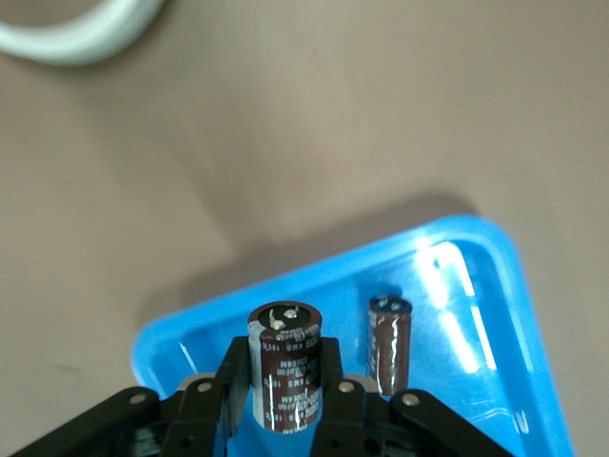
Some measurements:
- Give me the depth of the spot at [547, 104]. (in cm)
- The depth of the spot at [547, 104] is 22.2 centimeters.
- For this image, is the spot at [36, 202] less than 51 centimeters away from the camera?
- yes
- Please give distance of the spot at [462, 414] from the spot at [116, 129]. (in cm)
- The estimated distance from the spot at [116, 129] to the spot at [462, 414] is 32.3 centimeters.
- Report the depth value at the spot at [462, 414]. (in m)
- In camera coordinates, the spot at [462, 414] has a depth of 0.278 meters.
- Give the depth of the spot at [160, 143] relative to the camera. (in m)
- The spot at [160, 143] is at a depth of 0.245 meters.
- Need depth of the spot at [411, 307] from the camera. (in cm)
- Looking through the camera, the spot at [411, 307] is about 23.9 centimeters away.
